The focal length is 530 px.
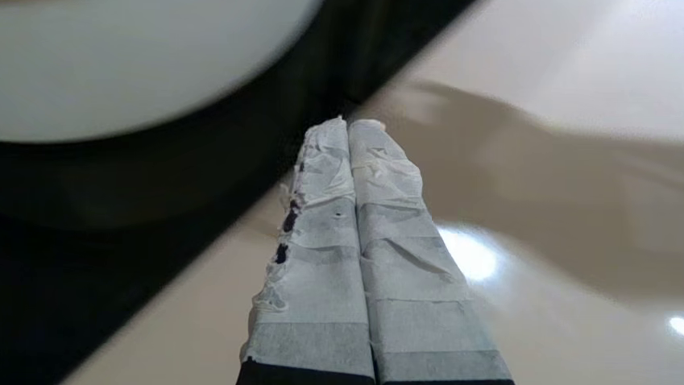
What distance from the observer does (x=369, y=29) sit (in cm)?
34.2

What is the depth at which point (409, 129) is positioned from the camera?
1.015ft

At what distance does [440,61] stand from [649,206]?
0.480 feet

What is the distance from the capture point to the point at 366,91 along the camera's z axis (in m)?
0.319

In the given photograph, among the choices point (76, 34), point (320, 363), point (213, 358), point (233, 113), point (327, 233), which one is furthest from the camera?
point (233, 113)

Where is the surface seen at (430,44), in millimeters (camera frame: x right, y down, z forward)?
(57, -97, 343)

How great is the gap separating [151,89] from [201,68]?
0.028 metres

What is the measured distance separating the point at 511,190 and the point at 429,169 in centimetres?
4.7

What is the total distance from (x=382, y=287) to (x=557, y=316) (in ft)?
0.693

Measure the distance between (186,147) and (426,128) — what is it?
0.139 meters

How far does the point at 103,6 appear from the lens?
0.195 meters

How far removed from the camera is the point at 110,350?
23.4 cm

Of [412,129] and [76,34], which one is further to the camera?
[412,129]

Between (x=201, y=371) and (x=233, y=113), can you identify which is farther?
(x=233, y=113)

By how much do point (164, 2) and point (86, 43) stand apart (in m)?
0.036

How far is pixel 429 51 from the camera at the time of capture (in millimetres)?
340

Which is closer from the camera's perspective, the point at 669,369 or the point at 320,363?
the point at 320,363

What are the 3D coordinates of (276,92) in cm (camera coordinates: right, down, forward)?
(-3.9, -6.0, 31.0)

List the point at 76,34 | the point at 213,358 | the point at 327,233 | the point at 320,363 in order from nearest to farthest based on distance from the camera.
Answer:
the point at 320,363 → the point at 327,233 → the point at 76,34 → the point at 213,358

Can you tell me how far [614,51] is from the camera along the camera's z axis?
0.358 metres

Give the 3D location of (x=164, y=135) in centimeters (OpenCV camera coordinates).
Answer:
(-10.0, -3.2, 28.7)

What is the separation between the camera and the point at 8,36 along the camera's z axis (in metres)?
0.188

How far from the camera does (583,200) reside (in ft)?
0.994
